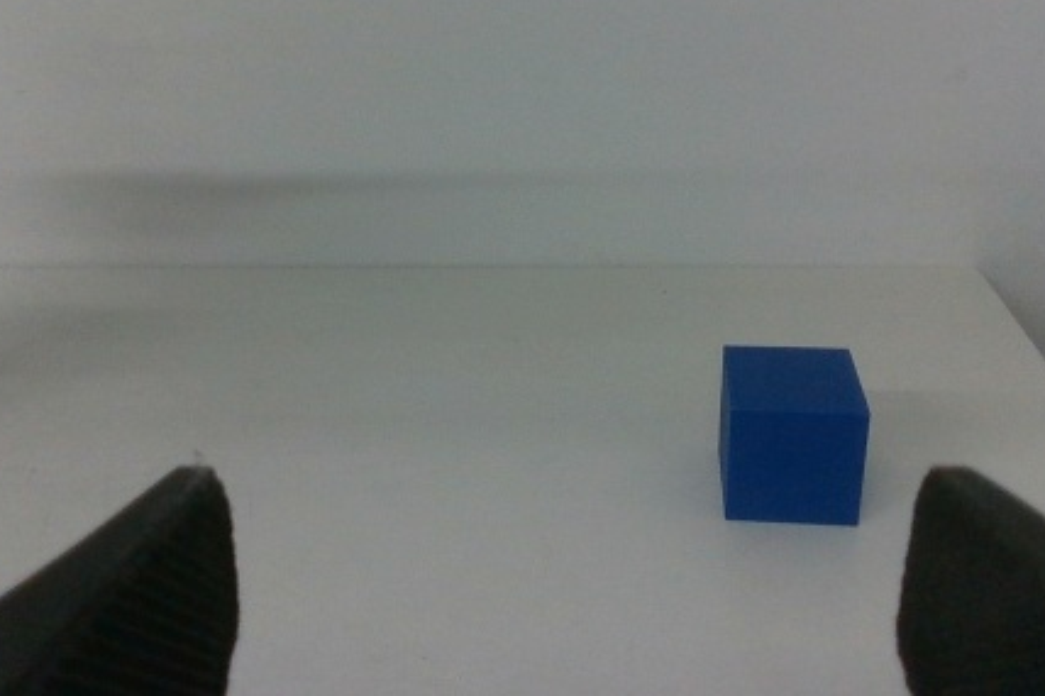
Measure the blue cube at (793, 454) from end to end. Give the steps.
Real span ~ 7.0 cm
Opposite edges: (792, 522), (797, 346)
Span in pixels = sqrt((797 - 792)**2 + (522 - 346)**2) = 176 px
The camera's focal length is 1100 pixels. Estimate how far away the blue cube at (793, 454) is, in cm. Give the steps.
Distance from the camera = focal length * real span / span in pixels = 1100 * 7.0 / 176 = 43.8 cm
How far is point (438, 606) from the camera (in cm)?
38.8
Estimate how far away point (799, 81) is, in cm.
61.2
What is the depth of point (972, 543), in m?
0.102
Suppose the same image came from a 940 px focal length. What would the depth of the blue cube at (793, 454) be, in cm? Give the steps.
Distance from the camera = focal length * real span / span in pixels = 940 * 7.0 / 176 = 37.4 cm
